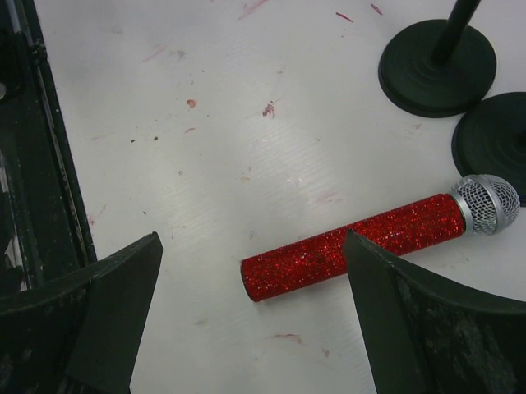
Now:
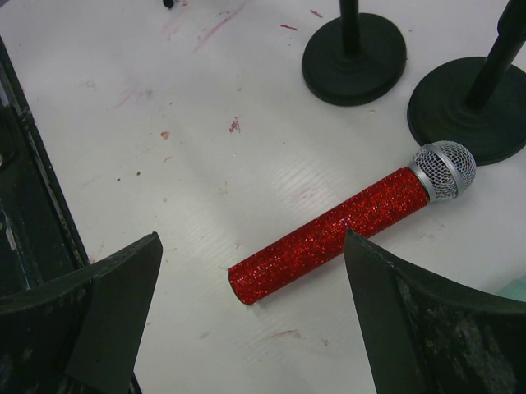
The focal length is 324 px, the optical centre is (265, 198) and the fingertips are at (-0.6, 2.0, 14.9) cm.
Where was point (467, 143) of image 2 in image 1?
[513, 182]
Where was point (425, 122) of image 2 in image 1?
[471, 151]
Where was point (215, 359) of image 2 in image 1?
[210, 349]
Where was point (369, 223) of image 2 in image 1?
[394, 243]
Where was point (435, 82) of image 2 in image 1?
[492, 111]
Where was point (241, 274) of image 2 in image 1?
[255, 269]
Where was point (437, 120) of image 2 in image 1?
[485, 151]
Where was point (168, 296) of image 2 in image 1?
[170, 275]
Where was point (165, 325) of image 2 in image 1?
[162, 304]
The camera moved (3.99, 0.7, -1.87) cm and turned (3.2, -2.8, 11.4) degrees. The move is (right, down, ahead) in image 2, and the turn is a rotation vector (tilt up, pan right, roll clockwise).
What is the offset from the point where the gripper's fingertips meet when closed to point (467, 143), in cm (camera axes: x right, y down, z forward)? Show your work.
Match in image 1: (513, 182)
Lens distortion: small
With the camera's turn undone = (513, 182) rotated by (-3.2, 2.8, -11.4) degrees = (531, 148)
Shift in x = 531 - 467 = 64 px
Pixels from centre = 531 - 265 = 266 px
Depth = (focal length * move right - pixels from centre * move ahead) / shift = (324 * 3.99 - 266 * (-1.87)) / 64 = (1292.76 - (-497.42)) / 64 = 1790.18 / 64 = 28.0 cm
Right of the camera: about 17.7 cm
Down from the camera: about -4.9 cm
Offset = (right, down, depth) - fingertips = (17.7, -4.9, 28.0) - (-0.6, 2.0, 14.9) = (18.3, -6.9, 13.1) cm
Would closing now pinch that exact spot? no
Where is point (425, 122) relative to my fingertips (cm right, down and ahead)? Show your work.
Match in image 1: (471, 151)
Lens distortion: small
With the camera's turn undone = (471, 151) rotated by (-3.2, 2.8, -11.4) degrees = (480, 126)
Shift in x = 480 - 425 = 55 px
Pixels from centre = 480 - 265 = 215 px
Depth = (focal length * move right - pixels from centre * move ahead) / shift = (324 * 3.99 - 215 * (-1.87)) / 55 = (1292.76 - (-402.05)) / 55 = 1694.81 / 55 = 30.8 cm
Right of the camera: about 15.3 cm
Down from the camera: about -7.3 cm
Offset = (right, down, depth) - fingertips = (15.3, -7.3, 30.8) - (-0.6, 2.0, 14.9) = (15.9, -9.3, 15.9) cm
Would closing now pinch that exact spot? no
